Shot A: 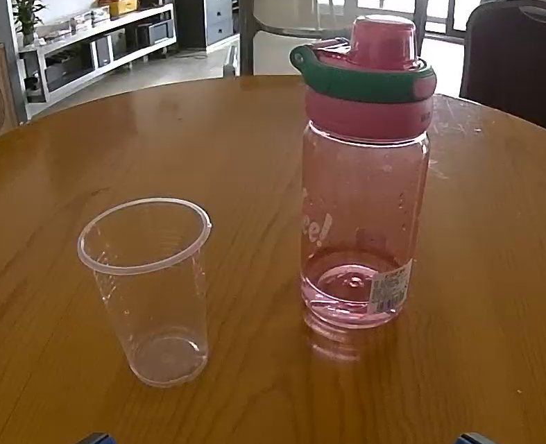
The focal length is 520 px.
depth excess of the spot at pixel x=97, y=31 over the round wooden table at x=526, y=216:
2.438m
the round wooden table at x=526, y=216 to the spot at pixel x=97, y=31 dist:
2.991m
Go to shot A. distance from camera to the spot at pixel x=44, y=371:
0.279m
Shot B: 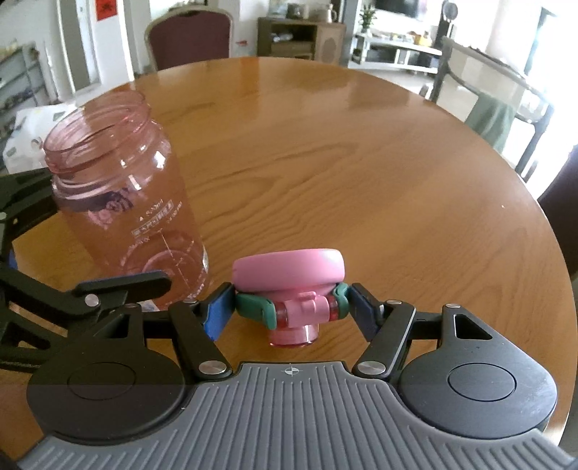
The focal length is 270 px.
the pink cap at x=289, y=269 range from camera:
0.113m
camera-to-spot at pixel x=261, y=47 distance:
1.933m
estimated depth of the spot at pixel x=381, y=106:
0.363m
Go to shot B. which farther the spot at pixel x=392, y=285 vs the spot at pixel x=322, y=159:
The spot at pixel x=322, y=159
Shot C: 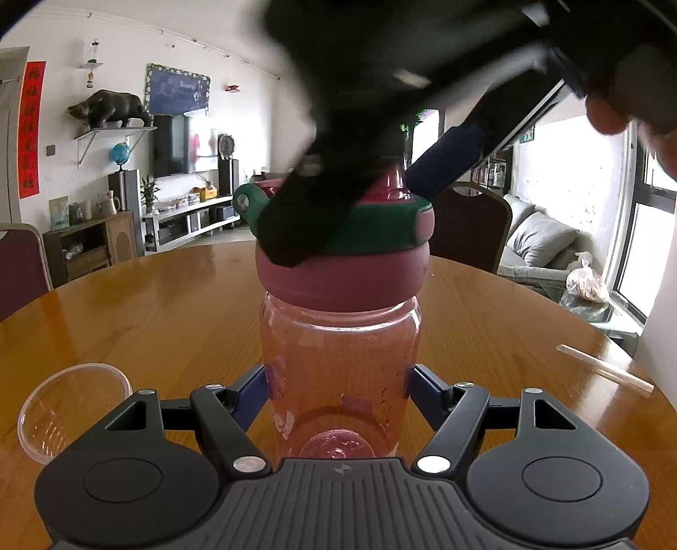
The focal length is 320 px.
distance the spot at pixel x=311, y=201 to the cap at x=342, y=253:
0.019m
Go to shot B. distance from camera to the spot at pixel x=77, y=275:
0.164m
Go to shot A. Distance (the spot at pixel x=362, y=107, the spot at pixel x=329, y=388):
0.147m
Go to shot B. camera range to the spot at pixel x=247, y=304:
0.118m
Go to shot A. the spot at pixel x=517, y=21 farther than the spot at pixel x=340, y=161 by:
0.838m
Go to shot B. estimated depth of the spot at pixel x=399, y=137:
0.307m
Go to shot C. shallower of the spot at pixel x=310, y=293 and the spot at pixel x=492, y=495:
The spot at pixel x=492, y=495
